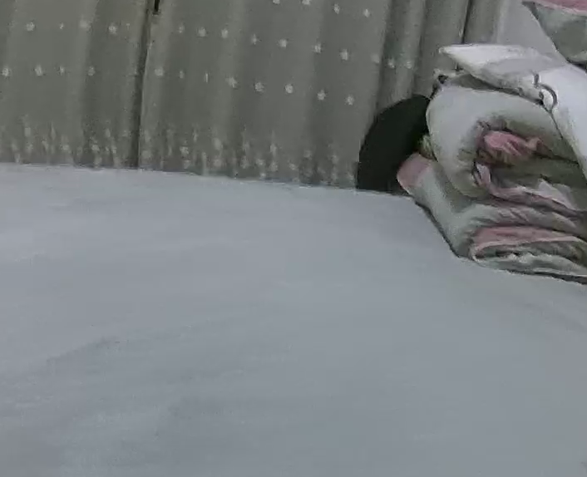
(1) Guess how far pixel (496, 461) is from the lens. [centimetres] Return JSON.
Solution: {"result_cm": 36.1}
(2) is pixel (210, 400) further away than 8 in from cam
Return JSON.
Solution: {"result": true}
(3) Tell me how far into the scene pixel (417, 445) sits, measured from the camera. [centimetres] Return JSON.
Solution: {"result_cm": 37.3}
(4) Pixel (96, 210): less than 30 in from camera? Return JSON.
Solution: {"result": false}
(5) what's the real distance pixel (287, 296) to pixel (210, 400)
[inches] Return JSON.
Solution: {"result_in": 9.8}
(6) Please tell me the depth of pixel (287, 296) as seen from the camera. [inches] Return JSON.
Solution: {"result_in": 25.2}
